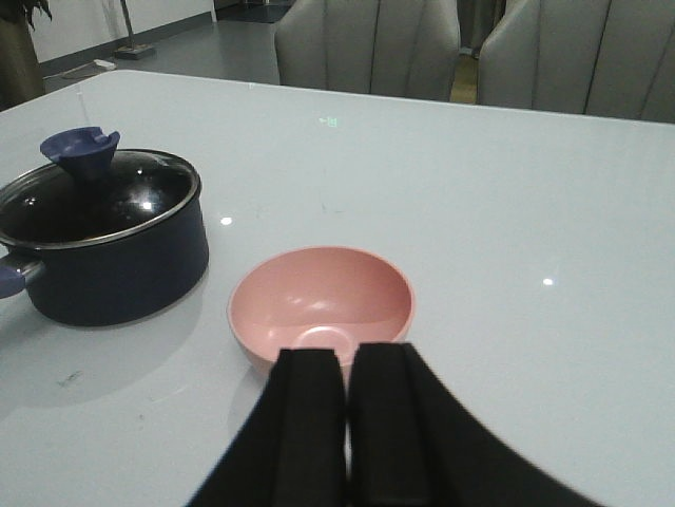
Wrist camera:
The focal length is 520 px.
the lid lateral offset relative to the gripper: 23.0 centimetres to the left
forward gap from the fingertips along the tool axis to the lid: 30.6 centimetres
fingertip-to-pot @ (103, 237) distance: 32.8 centimetres
